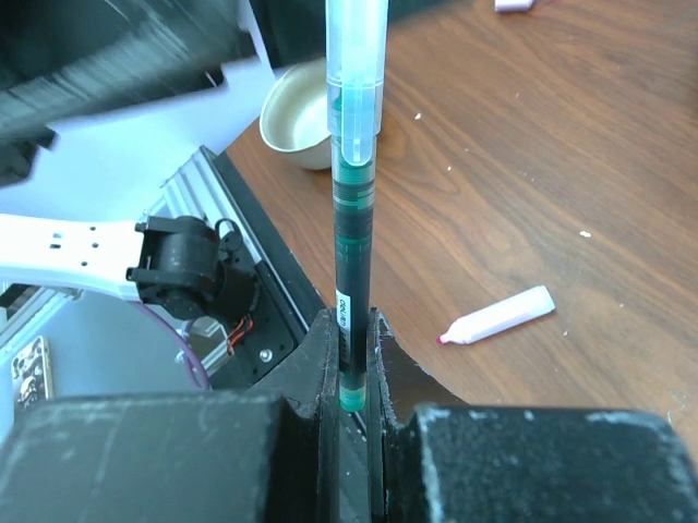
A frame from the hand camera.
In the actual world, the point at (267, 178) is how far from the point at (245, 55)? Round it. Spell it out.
Forty-five centimetres.
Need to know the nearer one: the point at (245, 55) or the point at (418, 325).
The point at (245, 55).
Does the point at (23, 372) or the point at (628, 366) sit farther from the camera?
The point at (23, 372).
